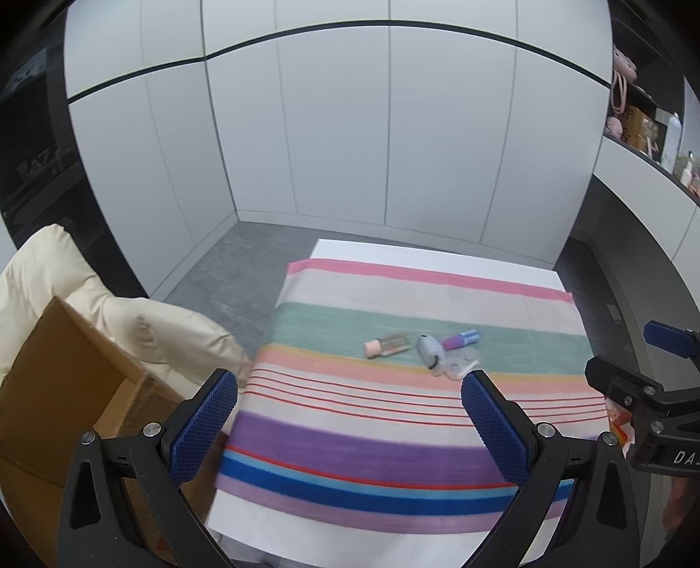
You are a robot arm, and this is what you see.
(1) Estimate the distance between the camera and the spot at pixel (244, 286). Report lengths in cm. Just the number.
Solution: 112
(2) Estimate the distance between the camera and the spot at pixel (405, 365). Report lengths in cm. Just the number.
Solution: 35
(3) Estimate the distance between the camera and the spot at pixel (218, 314). Report lengths in cm. Just the number.
Solution: 102
(4) Estimate the distance between the camera and the spot at pixel (231, 440). Report lengths in cm. Just the number.
Solution: 28
(5) Estimate the distance between the camera and the spot at pixel (347, 216). Report lengths in cm. Just the number.
Solution: 128
(6) Estimate the distance between the camera and the spot at pixel (521, 390). Report lengths in cm. Just the number.
Solution: 30
